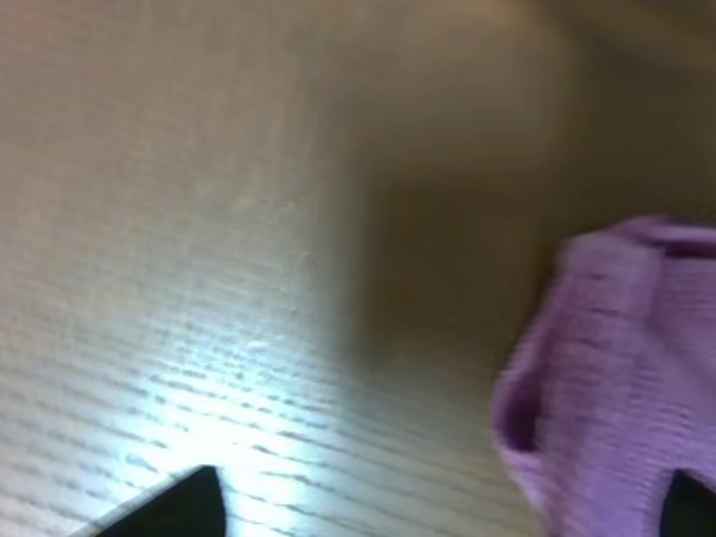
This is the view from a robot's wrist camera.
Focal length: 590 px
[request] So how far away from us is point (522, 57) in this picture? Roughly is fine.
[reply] roughly 15 cm
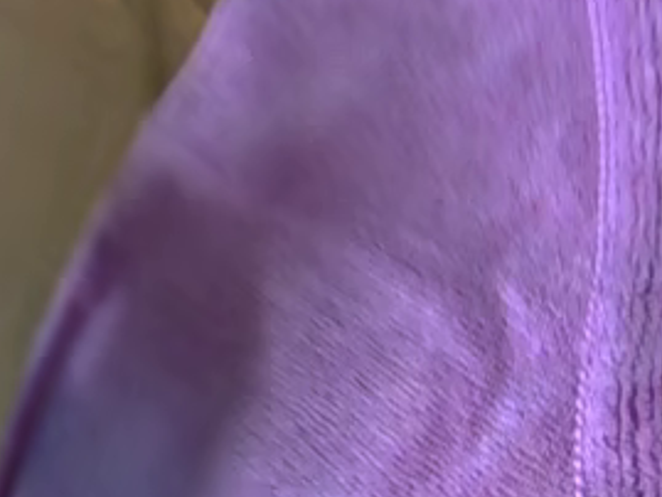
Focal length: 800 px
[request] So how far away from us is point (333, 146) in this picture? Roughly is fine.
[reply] roughly 23 cm
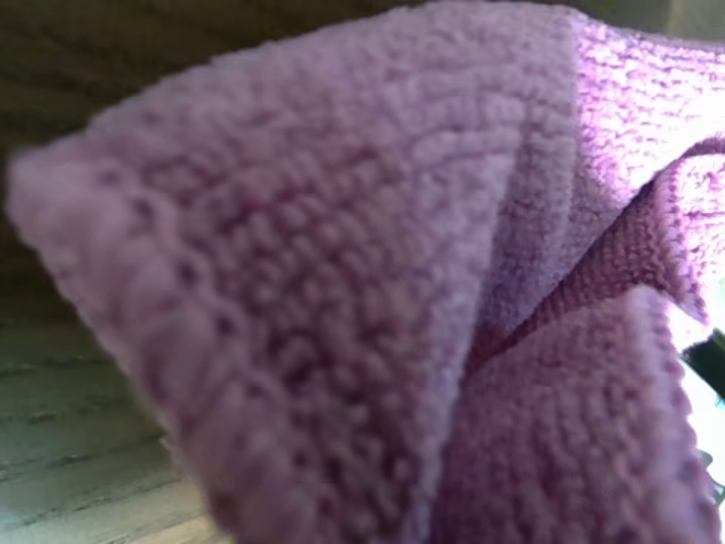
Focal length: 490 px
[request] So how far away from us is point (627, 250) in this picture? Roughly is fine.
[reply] roughly 9 cm
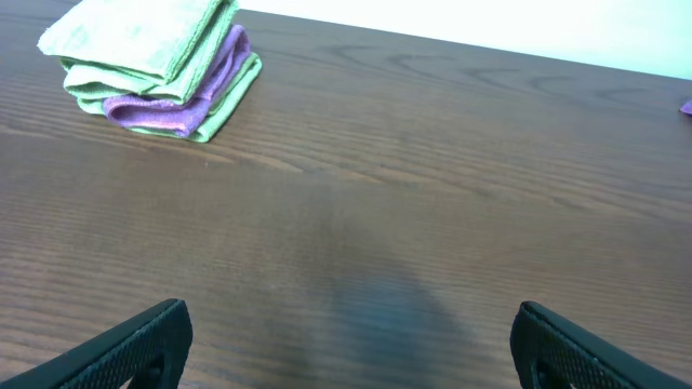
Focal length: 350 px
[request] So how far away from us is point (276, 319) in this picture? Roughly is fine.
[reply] roughly 22 cm
